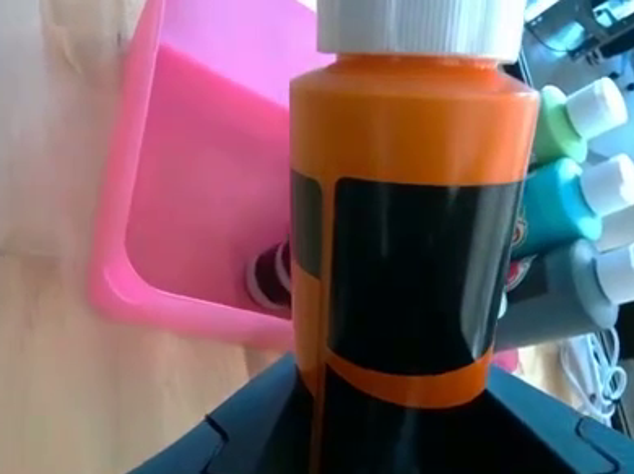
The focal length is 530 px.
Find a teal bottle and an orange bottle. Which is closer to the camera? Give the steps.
Teal bottle: pixel (571, 195), depth ≈ 27.9 cm
Orange bottle: pixel (412, 116), depth ≈ 6.1 cm
Compare the depths: 6.1 < 27.9
Answer: orange bottle
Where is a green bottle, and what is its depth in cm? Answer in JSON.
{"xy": [581, 114], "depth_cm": 29.1}
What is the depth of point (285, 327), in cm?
23.1
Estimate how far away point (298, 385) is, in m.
0.087
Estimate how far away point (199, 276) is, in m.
0.278
